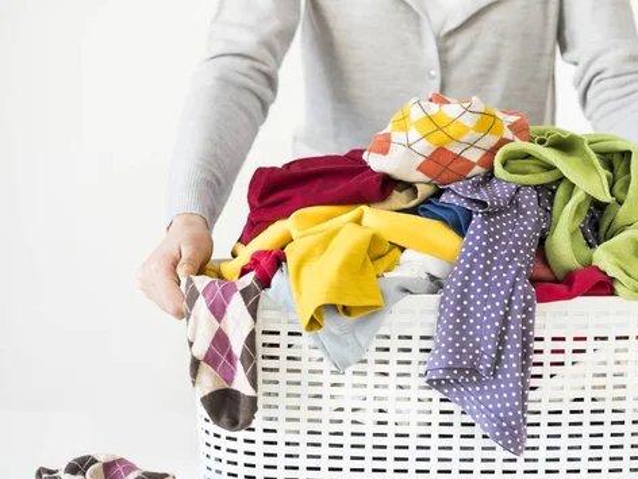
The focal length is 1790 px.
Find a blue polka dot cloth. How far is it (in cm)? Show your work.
Location: (491, 307)
Edges: (485, 432), (499, 180)
Size in the image = sqrt((499 - 485)^2 + (432 - 180)^2) = 252 px
Physical size: about 26.8 cm
Distance = focal length * physical size / size in the image = 1790 * 26.8 / 252 = 190.4 cm
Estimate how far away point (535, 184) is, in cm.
201.0
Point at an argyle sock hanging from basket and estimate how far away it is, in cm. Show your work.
Location: (227, 340)
Edges: (219, 426), (254, 253)
Size in the image = sqrt((254 - 219)^2 + (426 - 253)^2) = 177 px
Physical size: about 19.0 cm
Distance = focal length * physical size / size in the image = 1790 * 19.0 / 177 = 192.1 cm
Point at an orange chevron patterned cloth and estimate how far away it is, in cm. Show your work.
Location: (444, 140)
Edges: (364, 154), (527, 123)
Size in the image = sqrt((527 - 364)^2 + (154 - 123)^2) = 166 px
Physical size: about 18.7 cm
Distance = focal length * physical size / size in the image = 1790 * 18.7 / 166 = 201.6 cm
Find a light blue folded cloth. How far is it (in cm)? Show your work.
Location: (345, 329)
Edges: (293, 315), (438, 291)
Size in the image = sqrt((438 - 293)^2 + (315 - 291)^2) = 147 px
Physical size: about 15.7 cm
Distance = focal length * physical size / size in the image = 1790 * 15.7 / 147 = 191.2 cm
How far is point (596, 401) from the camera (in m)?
1.976
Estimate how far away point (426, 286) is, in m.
1.942
